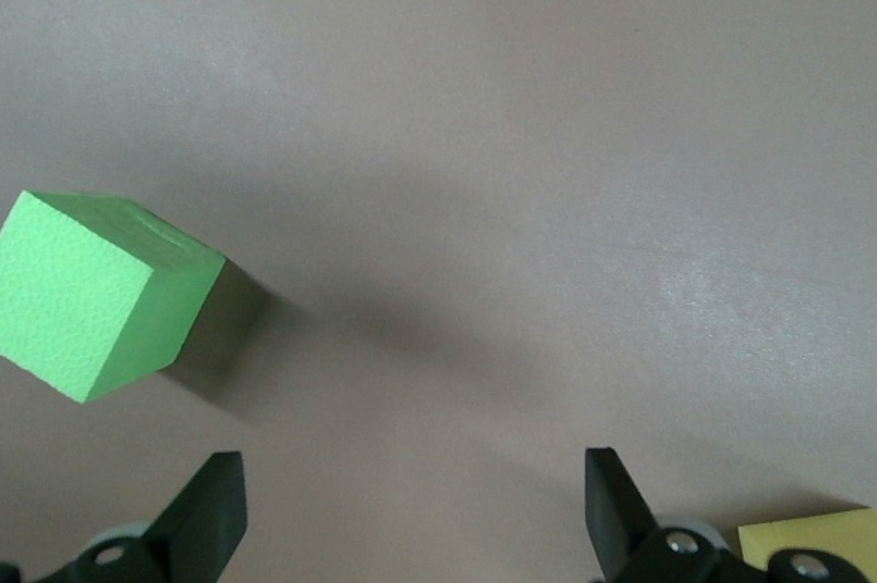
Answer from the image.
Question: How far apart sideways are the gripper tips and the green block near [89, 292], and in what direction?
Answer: 5.0 inches to the left

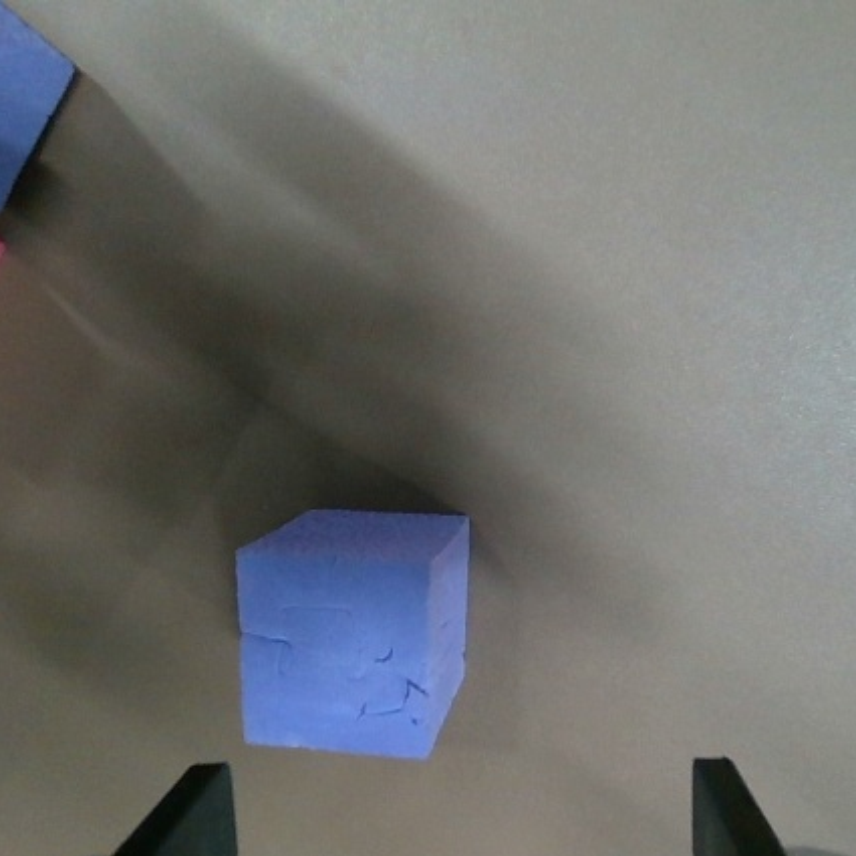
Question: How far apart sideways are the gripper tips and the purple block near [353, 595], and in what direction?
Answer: 1.4 inches to the left

